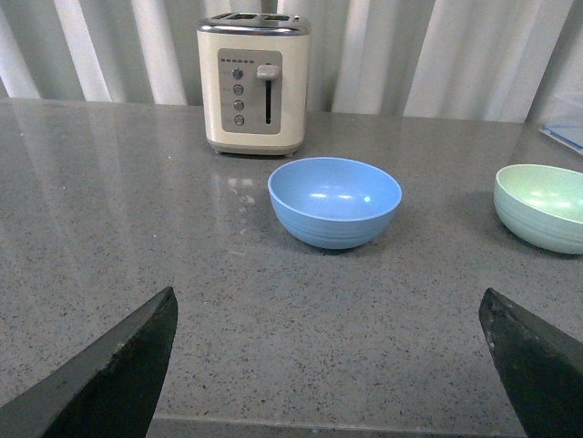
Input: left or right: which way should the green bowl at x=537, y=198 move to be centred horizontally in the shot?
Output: left
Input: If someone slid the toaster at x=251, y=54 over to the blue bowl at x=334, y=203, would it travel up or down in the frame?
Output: down
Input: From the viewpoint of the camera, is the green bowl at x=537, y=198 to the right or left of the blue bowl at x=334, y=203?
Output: right
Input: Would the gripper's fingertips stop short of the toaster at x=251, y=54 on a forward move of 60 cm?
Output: nope
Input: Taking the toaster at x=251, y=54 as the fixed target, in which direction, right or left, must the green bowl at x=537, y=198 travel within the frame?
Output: left
